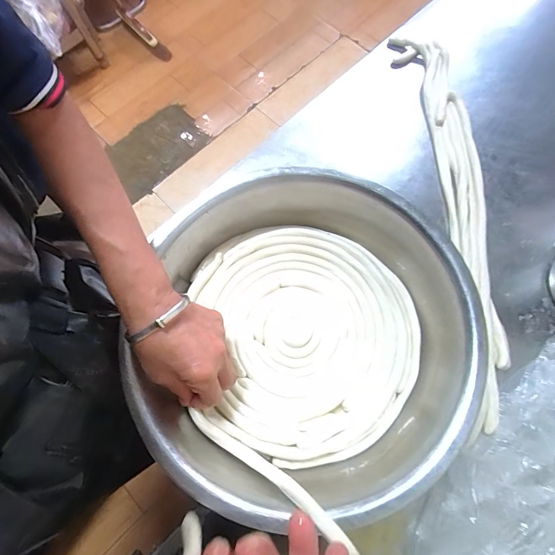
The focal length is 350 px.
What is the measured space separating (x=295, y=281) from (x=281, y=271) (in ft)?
0.071

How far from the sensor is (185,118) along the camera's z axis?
1641 millimetres

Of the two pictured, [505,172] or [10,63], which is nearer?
[10,63]

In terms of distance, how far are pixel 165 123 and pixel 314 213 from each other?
1415mm

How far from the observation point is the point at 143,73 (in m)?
1.699

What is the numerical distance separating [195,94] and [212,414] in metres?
1.658

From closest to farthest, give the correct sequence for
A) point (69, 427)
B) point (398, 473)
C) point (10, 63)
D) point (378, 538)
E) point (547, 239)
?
point (10, 63) → point (69, 427) → point (398, 473) → point (378, 538) → point (547, 239)

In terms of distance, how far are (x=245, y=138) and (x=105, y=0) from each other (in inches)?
35.93

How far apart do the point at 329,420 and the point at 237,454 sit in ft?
0.343

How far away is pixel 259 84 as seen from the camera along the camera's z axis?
5.573ft

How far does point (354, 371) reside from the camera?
39.3 centimetres

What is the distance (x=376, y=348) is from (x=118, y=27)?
2039 mm

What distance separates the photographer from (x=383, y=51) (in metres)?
0.635

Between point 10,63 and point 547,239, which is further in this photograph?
point 547,239

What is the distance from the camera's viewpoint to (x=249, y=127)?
5.335 ft

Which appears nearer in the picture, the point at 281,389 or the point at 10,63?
the point at 10,63

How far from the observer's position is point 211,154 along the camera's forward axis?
5.152 feet

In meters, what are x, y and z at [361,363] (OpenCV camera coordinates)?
(0.096, 0.098, 0.394)

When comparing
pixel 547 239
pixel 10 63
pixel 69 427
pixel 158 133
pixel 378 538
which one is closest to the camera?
pixel 10 63

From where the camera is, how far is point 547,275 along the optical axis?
47.8 centimetres

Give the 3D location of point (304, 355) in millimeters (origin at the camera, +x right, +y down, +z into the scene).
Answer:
(31, 89, 398)

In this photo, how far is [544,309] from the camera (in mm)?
464

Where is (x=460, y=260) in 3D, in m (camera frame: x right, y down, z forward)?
(0.192, -0.018, 0.364)
